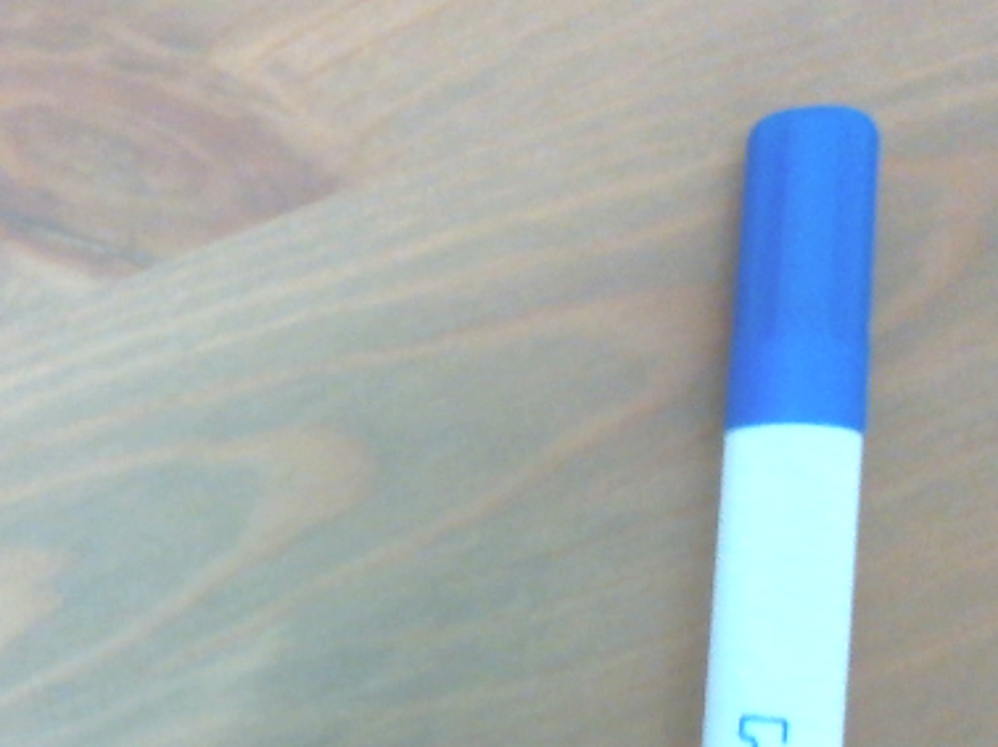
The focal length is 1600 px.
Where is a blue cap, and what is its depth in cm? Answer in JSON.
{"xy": [809, 188], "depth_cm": 17.7}
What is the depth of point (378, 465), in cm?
19.1
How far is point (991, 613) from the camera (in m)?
0.19
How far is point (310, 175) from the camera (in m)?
0.19
